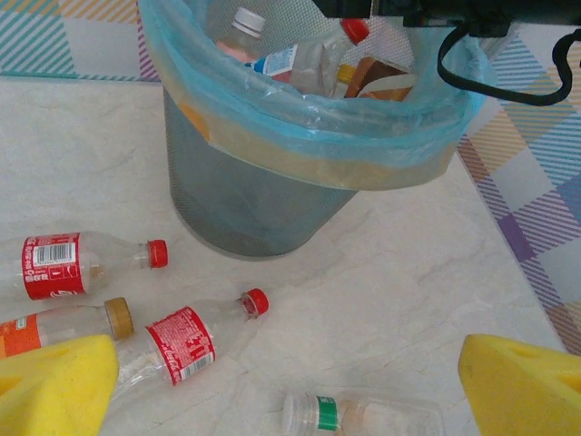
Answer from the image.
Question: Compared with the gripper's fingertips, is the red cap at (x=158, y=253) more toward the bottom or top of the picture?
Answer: Top.

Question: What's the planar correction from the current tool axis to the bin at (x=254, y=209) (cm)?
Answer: 2.8 cm left, 6.4 cm down.

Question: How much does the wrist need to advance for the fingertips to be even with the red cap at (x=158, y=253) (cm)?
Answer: About 25.4 cm.

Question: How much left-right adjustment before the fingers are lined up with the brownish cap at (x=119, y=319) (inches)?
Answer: 6.2 in left.

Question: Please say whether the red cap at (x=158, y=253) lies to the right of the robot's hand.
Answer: No.

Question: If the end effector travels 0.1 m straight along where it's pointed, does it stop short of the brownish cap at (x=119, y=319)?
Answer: Yes.

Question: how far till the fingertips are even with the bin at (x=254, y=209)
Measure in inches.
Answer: About 9.2 in.

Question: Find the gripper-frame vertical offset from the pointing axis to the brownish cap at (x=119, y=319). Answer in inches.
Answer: 6.3 in down.

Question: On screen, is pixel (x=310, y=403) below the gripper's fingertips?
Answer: Yes.

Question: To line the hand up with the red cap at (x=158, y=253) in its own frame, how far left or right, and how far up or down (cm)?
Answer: 13.4 cm left, 12.5 cm down.

